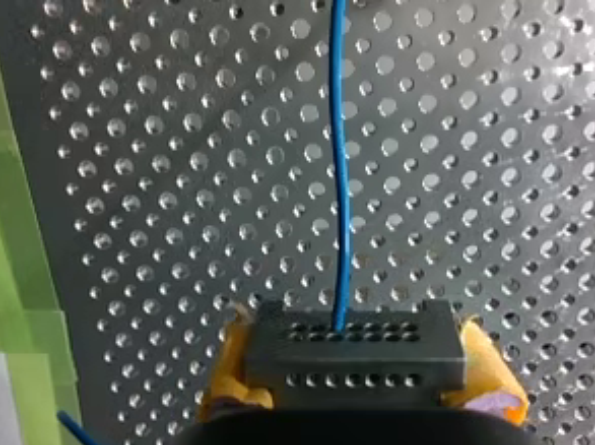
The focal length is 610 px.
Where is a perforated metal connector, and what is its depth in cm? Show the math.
Location: (380, 364)
Edge pixels: (246, 354), (461, 354)
Apparent size = 461 - 246 = 215 px
Physical size ≈ 4.0 cm
Depth = focal length · physical size / apparent size = 610 · 4.0 / 215 = 11.3 cm
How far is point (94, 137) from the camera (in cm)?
31.8
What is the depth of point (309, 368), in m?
0.113
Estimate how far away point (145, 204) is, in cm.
32.8
